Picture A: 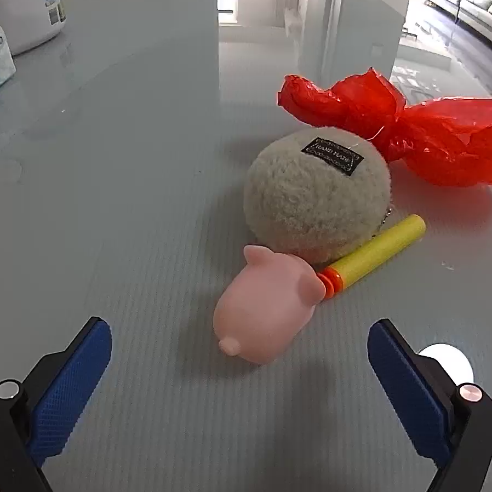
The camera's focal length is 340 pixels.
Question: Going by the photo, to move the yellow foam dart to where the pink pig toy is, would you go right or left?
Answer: left

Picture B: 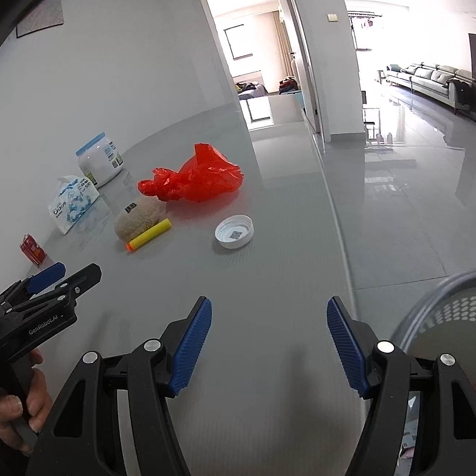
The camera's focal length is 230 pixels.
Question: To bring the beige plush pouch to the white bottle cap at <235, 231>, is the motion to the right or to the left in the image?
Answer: right

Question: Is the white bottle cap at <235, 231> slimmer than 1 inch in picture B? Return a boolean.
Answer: false

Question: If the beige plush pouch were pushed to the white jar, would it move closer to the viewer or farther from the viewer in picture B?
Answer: farther

